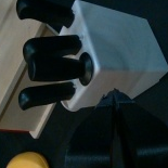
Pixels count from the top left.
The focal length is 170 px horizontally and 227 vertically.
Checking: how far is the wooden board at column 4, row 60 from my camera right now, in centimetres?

24.8 centimetres.

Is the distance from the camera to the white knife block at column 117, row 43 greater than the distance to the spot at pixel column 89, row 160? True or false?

true

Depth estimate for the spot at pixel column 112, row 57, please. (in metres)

That's 0.170 metres.

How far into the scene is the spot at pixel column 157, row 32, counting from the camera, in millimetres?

Around 267 millimetres.

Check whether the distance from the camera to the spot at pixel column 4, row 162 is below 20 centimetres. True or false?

false

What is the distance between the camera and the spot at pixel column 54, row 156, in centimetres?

Somewhere near 31.0 centimetres.

